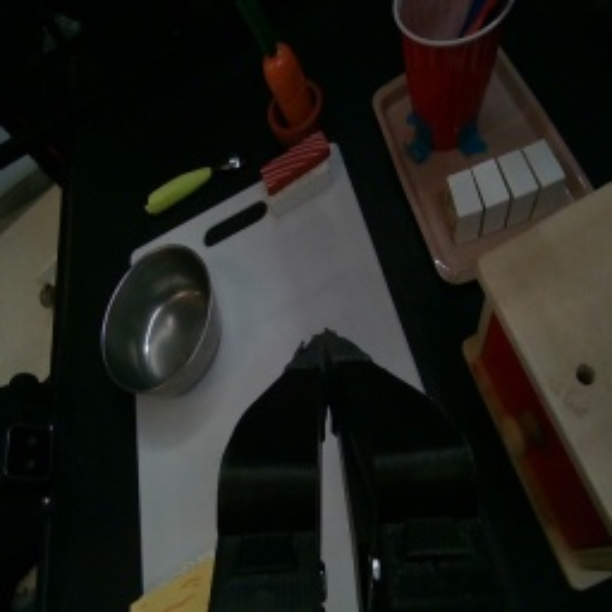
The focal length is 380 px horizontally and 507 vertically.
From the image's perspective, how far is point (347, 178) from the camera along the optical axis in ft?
1.457

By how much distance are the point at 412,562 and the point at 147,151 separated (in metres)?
0.608

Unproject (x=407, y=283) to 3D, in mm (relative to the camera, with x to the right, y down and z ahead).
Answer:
(99, -16, 373)

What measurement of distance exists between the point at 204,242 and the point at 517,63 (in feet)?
1.345

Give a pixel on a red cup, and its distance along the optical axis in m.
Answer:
[450,60], 0.330 m

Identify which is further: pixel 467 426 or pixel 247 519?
pixel 467 426

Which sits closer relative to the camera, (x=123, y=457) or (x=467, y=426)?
(x=467, y=426)

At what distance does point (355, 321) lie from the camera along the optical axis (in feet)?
1.222

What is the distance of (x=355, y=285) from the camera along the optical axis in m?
0.387

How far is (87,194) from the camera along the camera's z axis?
0.572 meters

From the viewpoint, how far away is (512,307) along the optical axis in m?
0.230

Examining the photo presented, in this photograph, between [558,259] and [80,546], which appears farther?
[80,546]

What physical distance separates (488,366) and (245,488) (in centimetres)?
28.6

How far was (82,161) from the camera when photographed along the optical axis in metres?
0.610

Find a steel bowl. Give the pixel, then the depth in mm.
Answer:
(161, 323), 432 mm

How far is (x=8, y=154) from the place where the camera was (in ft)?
2.174

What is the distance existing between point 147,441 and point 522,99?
48.6cm

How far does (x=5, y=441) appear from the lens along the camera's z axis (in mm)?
363

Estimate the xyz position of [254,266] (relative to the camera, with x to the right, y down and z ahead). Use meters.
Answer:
(-0.062, -0.033, 0.432)

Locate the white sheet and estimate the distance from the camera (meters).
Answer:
(225, 395), 0.380 meters
